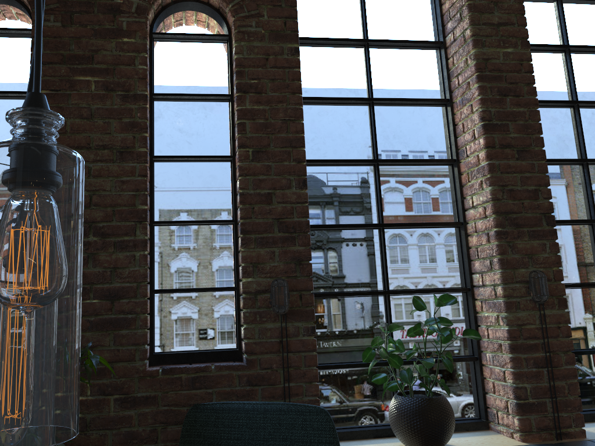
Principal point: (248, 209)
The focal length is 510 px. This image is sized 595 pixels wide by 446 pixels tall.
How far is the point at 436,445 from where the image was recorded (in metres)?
2.17

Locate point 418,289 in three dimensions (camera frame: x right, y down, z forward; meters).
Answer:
(0.87, 0.41, 2.62)

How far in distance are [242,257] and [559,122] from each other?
2.03 metres

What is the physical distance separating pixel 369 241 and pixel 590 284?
3.97ft

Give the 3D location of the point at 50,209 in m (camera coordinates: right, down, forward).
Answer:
(-0.15, 0.00, 0.38)

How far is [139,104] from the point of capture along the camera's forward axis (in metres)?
2.32

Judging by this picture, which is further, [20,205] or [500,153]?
[500,153]

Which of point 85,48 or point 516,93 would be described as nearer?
point 85,48

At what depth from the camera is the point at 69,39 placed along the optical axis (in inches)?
92.2

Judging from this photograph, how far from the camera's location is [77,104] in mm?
2285

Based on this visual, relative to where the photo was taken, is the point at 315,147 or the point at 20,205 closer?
the point at 20,205

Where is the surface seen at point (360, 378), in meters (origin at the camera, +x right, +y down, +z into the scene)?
(0.55, 0.83, 2.51)

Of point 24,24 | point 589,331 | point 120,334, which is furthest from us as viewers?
point 589,331

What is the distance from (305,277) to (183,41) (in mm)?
1309

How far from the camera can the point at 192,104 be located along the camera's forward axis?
2.50 meters

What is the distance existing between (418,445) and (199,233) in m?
1.32

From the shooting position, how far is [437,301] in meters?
2.22

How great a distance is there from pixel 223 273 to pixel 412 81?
4.95 ft

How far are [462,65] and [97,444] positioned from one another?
8.20 feet

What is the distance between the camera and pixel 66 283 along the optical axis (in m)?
0.38

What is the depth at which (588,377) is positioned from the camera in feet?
8.70

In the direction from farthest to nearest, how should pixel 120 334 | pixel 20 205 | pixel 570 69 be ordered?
pixel 570 69 → pixel 120 334 → pixel 20 205

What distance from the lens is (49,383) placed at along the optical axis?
356mm
